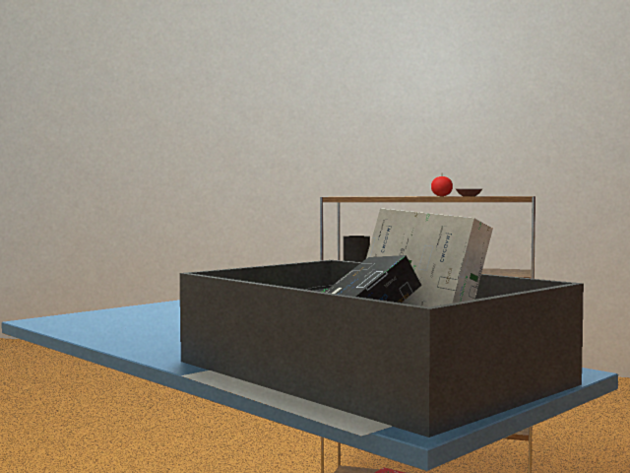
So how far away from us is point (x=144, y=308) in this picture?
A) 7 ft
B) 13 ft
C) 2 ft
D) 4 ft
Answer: A)
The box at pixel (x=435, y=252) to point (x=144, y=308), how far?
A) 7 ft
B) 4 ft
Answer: B)
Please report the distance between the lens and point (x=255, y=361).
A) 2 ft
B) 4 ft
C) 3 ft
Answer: B)
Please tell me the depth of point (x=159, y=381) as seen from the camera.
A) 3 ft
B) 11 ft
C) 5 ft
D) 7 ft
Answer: C)
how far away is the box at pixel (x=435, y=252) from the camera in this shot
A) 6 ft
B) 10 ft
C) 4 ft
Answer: C)
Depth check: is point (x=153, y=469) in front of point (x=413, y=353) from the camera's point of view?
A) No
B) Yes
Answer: A)
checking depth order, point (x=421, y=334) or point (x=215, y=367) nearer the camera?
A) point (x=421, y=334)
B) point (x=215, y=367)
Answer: A)
